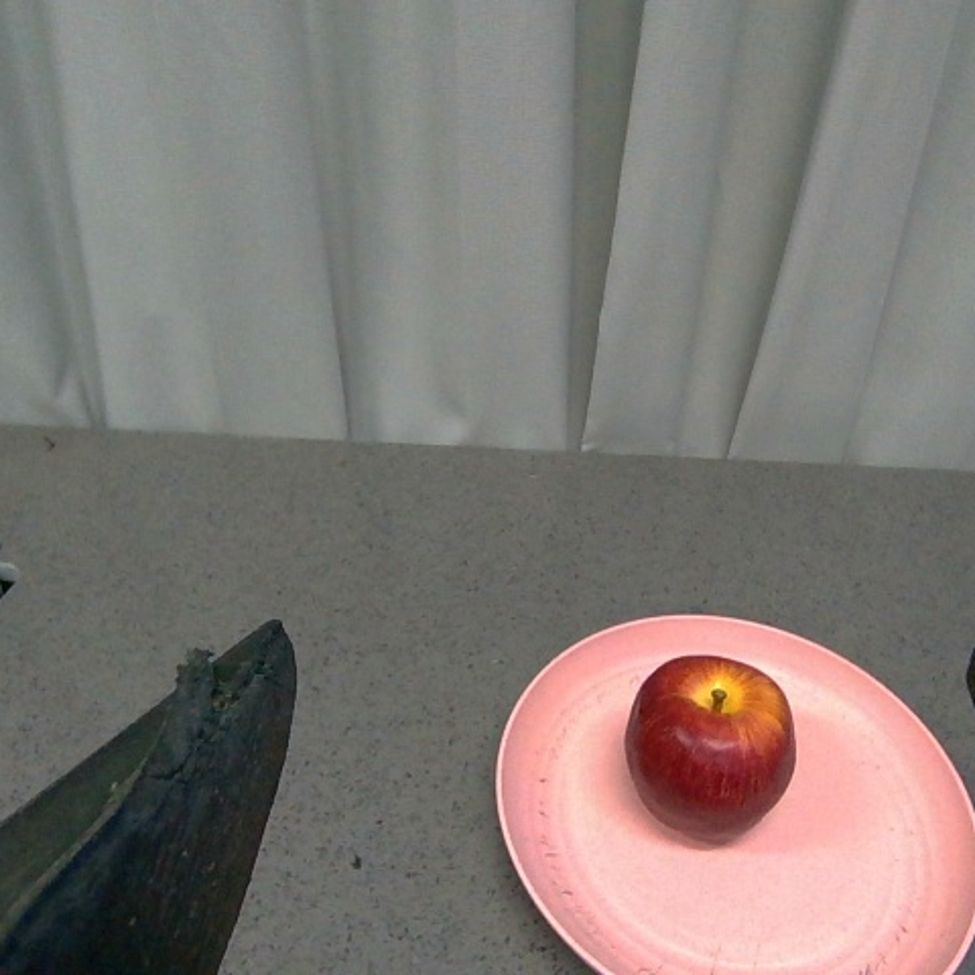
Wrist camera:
How long is a straight line from the fingertips to the plate at pixel (x=860, y=874)?
A) 0.343 metres
B) 0.596 metres
C) 1.034 metres
A
How long is a straight line from the fingertips to the apple at pixel (x=709, y=726)?
A) 0.035 metres
B) 0.069 metres
C) 0.137 metres
D) 0.272 metres
D
